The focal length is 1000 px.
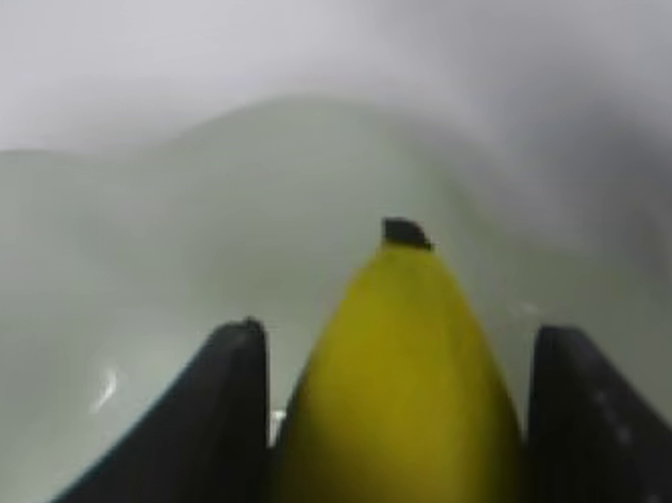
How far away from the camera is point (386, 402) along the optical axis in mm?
111

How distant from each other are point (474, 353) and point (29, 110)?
0.158 m

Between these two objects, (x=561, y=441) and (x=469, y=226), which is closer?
(x=561, y=441)

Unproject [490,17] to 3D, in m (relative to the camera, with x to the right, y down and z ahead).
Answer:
(0.035, -0.053, 0.220)

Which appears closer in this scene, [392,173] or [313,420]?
[313,420]

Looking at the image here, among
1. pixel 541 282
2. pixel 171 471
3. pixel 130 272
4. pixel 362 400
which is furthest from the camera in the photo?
pixel 541 282

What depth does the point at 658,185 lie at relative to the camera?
0.707 ft

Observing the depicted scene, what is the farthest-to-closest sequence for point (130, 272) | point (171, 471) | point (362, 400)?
point (130, 272) > point (362, 400) > point (171, 471)

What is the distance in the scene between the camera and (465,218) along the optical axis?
223 millimetres

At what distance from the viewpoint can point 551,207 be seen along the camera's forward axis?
0.721ft

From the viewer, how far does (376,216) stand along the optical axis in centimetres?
22.6

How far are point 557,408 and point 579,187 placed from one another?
122mm

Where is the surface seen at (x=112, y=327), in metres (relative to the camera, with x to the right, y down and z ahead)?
(-0.045, 0.015, 0.207)

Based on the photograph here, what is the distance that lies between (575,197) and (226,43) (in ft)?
0.288

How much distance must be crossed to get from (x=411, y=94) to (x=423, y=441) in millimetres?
128

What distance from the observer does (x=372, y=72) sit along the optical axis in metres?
0.225

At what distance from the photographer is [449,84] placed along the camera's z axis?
0.222m

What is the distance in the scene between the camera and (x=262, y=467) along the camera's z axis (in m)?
0.113

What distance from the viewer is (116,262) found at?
192 millimetres

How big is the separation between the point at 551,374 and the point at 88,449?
14.8 cm

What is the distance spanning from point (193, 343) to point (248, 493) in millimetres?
112

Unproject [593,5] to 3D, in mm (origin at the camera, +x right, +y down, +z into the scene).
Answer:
(57, -55, 216)

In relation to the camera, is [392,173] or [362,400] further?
[392,173]
